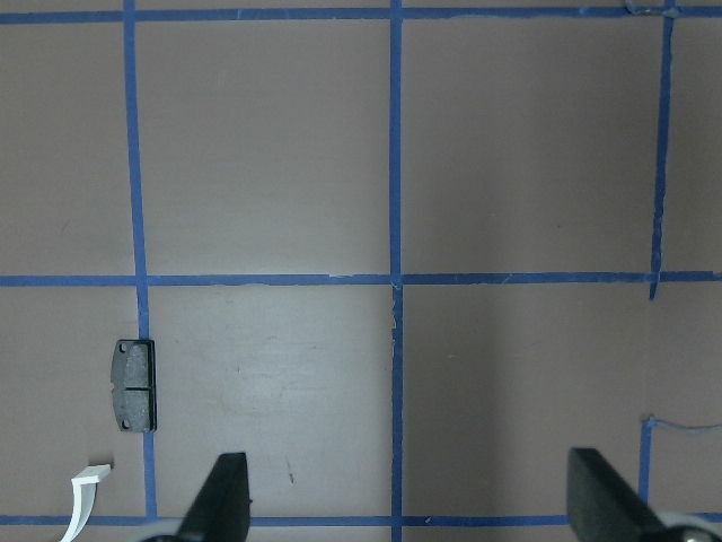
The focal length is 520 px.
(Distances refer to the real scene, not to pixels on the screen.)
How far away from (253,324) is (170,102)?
0.217 metres

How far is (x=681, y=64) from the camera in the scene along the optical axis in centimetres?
47.0

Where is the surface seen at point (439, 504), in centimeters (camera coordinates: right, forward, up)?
(7.4, 51.1, -22.6)

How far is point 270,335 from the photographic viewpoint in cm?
49.6

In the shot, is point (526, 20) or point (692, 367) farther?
point (692, 367)

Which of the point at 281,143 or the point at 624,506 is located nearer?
the point at 624,506

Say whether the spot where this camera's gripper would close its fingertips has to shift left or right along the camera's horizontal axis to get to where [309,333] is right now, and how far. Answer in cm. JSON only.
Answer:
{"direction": "left", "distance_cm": 6.4}

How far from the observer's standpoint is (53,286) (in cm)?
49.2

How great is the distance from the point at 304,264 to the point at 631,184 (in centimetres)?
31.1

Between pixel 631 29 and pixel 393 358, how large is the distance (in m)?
0.367

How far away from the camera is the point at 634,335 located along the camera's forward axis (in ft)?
1.622

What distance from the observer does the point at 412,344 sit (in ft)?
1.627

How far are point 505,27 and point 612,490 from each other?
44.5 cm

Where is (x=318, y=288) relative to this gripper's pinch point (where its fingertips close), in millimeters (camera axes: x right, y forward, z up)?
(-55, 331, 43)

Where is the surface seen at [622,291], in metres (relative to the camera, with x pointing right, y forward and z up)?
(0.242, 0.490, -0.018)

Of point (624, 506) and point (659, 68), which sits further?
point (659, 68)

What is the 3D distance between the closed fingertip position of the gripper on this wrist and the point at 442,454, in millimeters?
371

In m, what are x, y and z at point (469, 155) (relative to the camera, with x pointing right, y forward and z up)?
(0.097, 0.479, 0.108)

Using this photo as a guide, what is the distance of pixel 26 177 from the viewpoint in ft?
1.583

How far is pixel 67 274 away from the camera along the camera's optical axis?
491 mm

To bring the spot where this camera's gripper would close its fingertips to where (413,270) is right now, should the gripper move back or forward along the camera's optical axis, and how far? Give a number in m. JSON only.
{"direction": "forward", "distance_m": 0.329}

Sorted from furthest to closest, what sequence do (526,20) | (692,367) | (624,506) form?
(692,367), (526,20), (624,506)

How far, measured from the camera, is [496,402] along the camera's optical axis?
0.501 metres

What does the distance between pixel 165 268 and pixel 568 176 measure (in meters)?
0.383

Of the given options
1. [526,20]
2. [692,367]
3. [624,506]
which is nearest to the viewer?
[624,506]

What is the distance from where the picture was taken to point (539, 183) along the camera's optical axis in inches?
18.93

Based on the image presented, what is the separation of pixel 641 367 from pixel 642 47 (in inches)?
11.56
